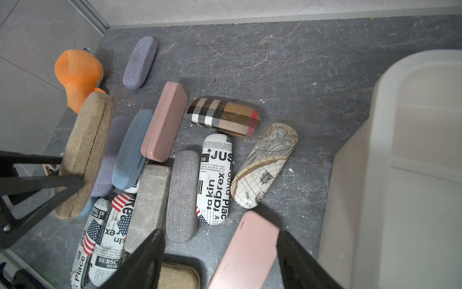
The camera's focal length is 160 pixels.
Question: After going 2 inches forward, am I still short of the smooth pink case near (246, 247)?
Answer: yes

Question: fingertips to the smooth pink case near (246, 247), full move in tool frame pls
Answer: right by 37 millimetres, then down by 158 millimetres, then forward by 97 millimetres

